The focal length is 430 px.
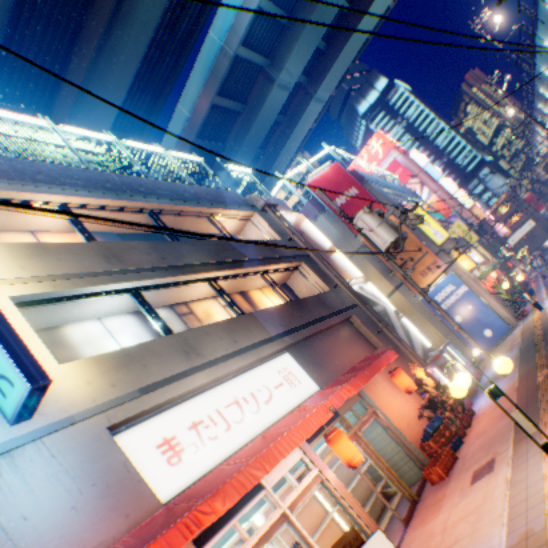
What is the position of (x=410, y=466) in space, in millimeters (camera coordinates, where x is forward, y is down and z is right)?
(11892, 5770, 4079)

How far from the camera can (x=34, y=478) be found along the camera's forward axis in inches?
229

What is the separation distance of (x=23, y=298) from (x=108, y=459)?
354 cm

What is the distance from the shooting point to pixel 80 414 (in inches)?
273

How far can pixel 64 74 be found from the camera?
2528cm

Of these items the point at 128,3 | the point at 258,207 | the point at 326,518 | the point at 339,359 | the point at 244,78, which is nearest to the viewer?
the point at 326,518

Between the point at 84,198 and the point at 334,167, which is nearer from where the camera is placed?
the point at 84,198

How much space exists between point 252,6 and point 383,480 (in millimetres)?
28744

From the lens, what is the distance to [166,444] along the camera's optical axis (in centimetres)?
759

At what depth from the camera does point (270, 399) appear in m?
10.1

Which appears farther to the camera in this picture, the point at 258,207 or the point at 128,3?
the point at 128,3

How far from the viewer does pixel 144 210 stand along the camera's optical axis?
1355cm

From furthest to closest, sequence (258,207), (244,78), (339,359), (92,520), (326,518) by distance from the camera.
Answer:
(244,78), (258,207), (339,359), (326,518), (92,520)

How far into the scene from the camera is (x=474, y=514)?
23.5ft

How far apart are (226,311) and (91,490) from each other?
7.70 metres

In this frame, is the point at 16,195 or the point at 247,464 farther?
the point at 16,195

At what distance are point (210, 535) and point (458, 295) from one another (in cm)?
1916

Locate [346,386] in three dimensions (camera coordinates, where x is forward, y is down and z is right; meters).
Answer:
(10.23, 2.81, 1.81)

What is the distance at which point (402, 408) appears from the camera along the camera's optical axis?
1305 cm

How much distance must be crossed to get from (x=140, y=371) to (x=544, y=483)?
24.1ft

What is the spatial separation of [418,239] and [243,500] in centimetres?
1928

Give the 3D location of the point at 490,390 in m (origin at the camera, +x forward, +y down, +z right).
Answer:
(6.49, 1.90, 3.53)

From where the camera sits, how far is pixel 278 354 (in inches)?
469
